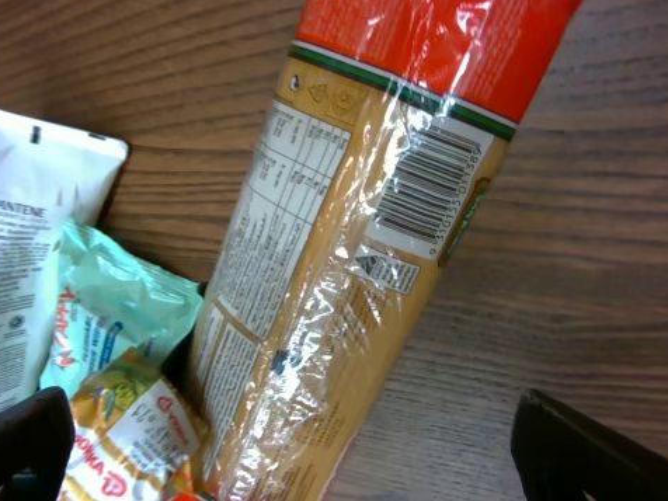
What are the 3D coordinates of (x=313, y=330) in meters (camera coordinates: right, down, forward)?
(-0.008, 0.029, 0.166)

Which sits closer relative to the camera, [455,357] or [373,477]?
[455,357]

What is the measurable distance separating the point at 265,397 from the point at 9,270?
13.4cm

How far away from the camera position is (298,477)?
0.186m

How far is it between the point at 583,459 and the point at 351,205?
0.312 feet

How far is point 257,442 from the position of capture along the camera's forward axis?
178mm

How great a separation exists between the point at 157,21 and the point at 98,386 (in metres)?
0.159

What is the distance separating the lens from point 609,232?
0.166 metres

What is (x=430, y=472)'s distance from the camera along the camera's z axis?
20.1 cm

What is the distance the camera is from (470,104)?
14.0 centimetres

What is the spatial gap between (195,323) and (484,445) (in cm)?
13.3

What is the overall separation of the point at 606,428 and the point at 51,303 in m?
0.232

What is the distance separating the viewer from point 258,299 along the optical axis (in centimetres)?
16.8

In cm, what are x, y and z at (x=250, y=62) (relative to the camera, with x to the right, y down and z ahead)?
(-3.6, -8.0, 19.0)

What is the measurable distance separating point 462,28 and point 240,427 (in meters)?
0.159

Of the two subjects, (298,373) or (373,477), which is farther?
(373,477)

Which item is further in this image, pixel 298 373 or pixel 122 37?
pixel 122 37

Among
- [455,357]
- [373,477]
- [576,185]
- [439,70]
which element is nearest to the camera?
[439,70]

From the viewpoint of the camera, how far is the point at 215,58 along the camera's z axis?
0.194 metres

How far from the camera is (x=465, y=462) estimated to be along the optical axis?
0.642ft

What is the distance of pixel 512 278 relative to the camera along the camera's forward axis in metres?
0.177

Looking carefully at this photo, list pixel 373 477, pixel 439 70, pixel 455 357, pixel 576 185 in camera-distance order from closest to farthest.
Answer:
1. pixel 439 70
2. pixel 576 185
3. pixel 455 357
4. pixel 373 477

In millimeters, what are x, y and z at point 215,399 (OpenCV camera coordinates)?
(-49, 61, 182)
